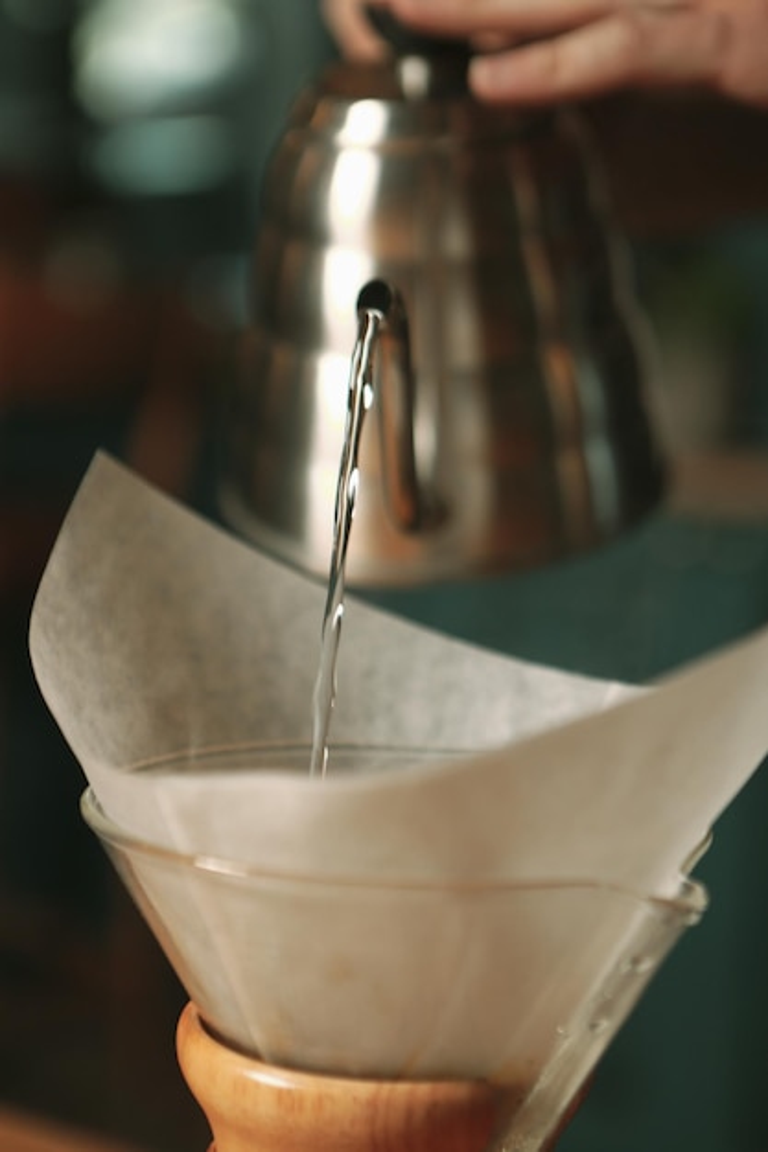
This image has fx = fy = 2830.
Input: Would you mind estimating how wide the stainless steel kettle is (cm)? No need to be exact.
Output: 16 cm.
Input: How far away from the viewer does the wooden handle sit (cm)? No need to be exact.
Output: 60 cm.
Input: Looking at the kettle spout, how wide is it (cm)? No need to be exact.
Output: 1 cm.
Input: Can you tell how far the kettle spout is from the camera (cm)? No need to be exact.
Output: 80 cm.
